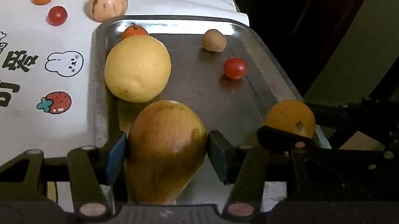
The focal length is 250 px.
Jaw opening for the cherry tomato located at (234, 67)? The cherry tomato located at (234, 67): about 0.026 m.
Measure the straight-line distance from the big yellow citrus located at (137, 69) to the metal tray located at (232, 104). That's roughly 0.104 m.
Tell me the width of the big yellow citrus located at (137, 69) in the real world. Somewhere near 0.054 m.
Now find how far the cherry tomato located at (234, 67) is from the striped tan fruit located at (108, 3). Looks like 0.165 m.
